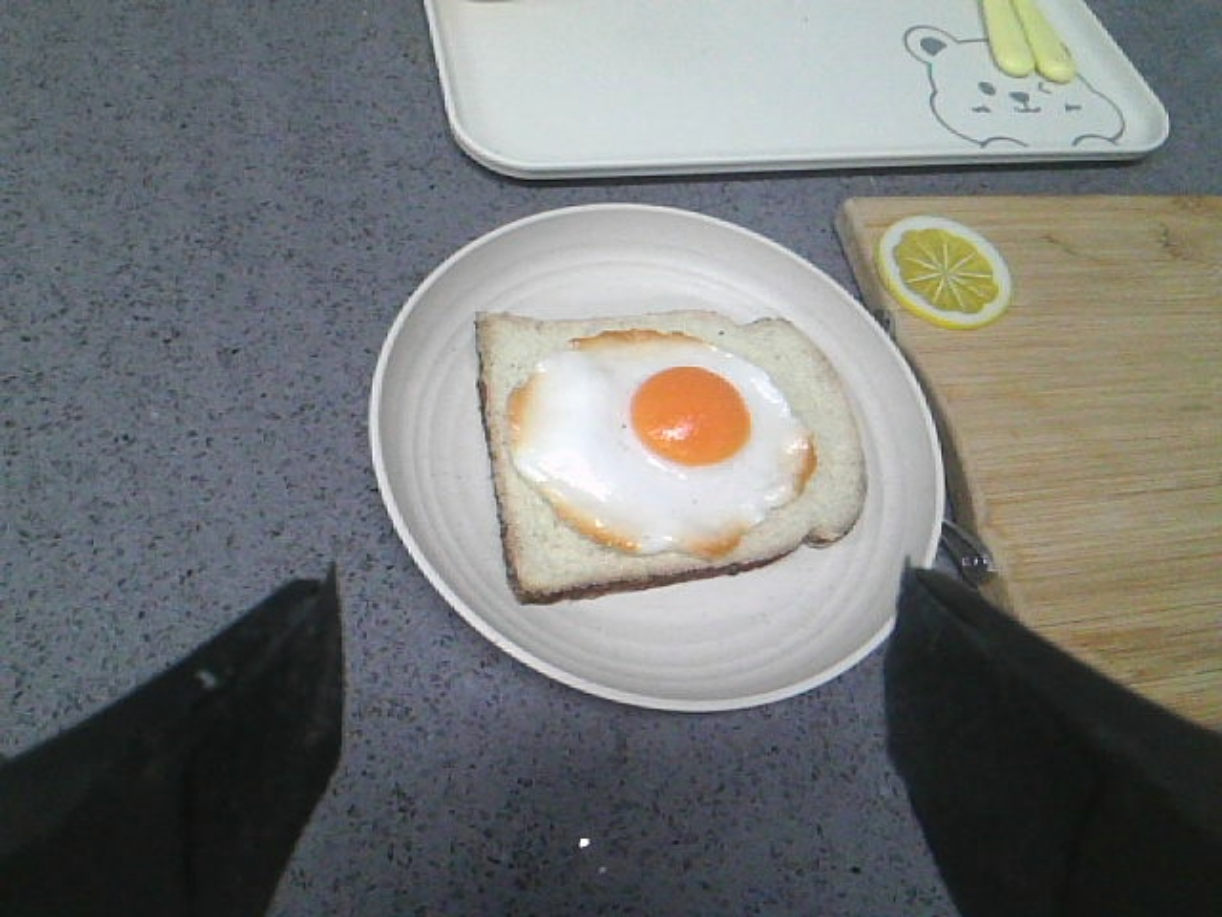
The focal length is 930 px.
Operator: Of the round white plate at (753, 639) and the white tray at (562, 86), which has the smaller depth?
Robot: The round white plate.
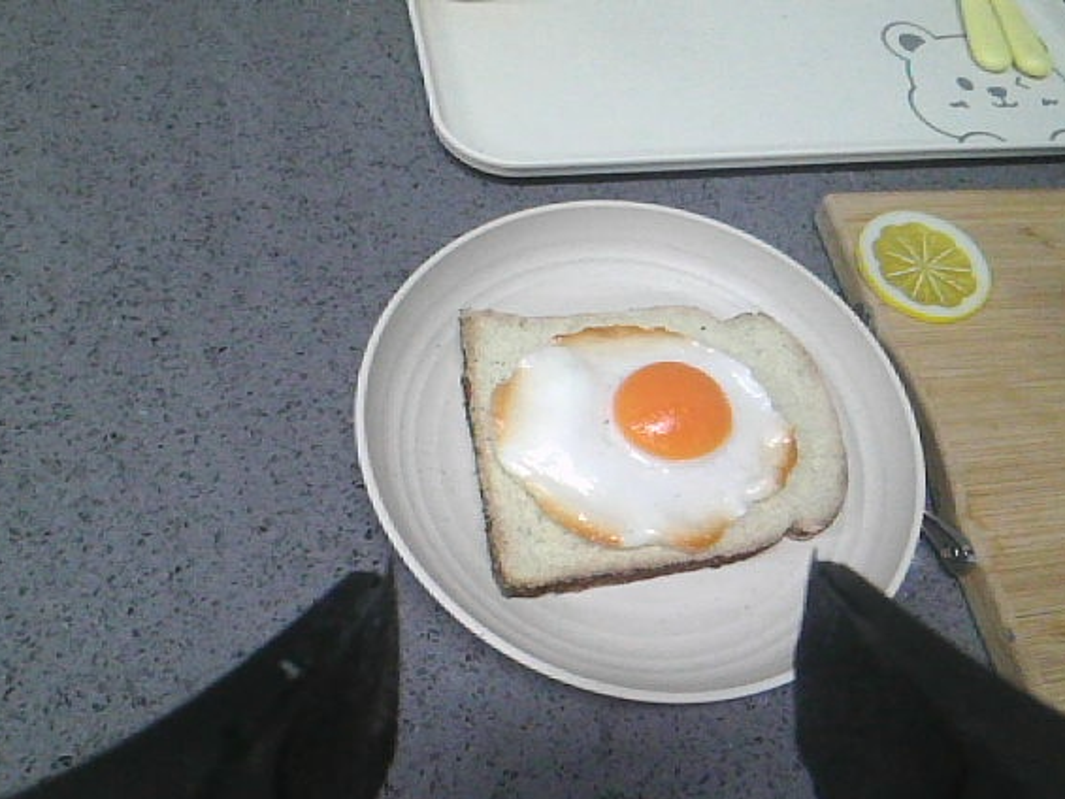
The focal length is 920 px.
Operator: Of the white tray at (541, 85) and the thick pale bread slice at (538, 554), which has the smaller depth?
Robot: The thick pale bread slice.
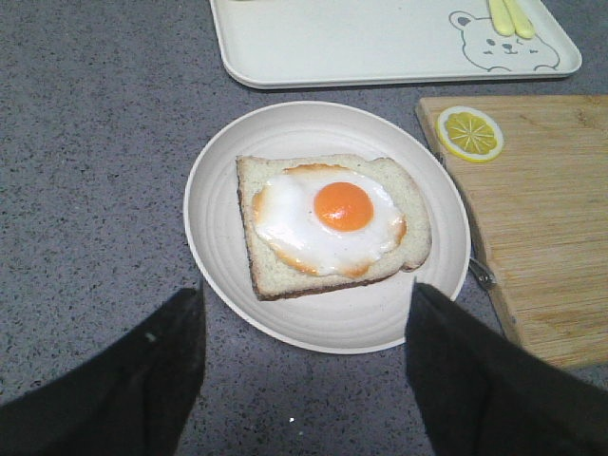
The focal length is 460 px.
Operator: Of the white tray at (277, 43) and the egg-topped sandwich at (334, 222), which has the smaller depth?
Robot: The egg-topped sandwich.
